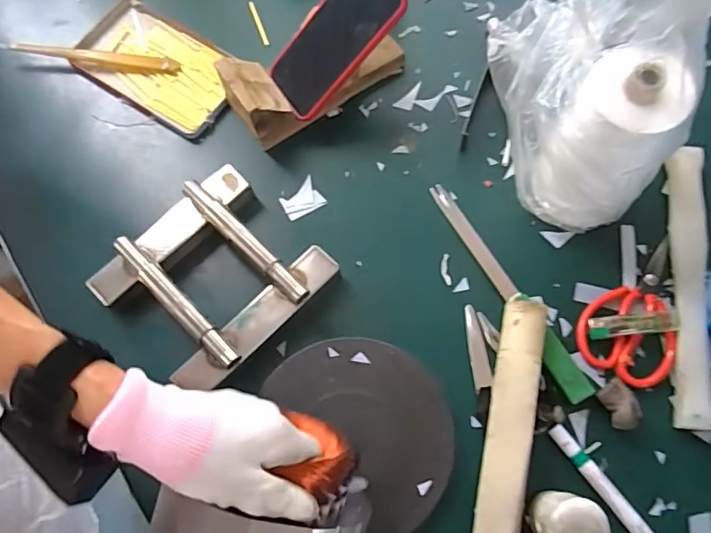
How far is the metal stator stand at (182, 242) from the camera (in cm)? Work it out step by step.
Opposite edges: (171, 382), (317, 245)
Actual span across the view ≈ 20.7 cm
Span in the image = √((317 − 171)² + (382 − 245)²) = 200 px
Focal length ≈ 530 px
Depth = focal length × actual span ÷ span in the image = 530 × 20.7 ÷ 200 = 54.9 cm
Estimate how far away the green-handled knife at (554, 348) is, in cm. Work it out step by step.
Opposite edges: (435, 185), (586, 399)
Actual span across the view ≈ 27.4 cm
Span in the image = √((586 − 435)² + (399 − 185)²) = 262 px
Depth = focal length × actual span ÷ span in the image = 530 × 27.4 ÷ 262 = 55.4 cm
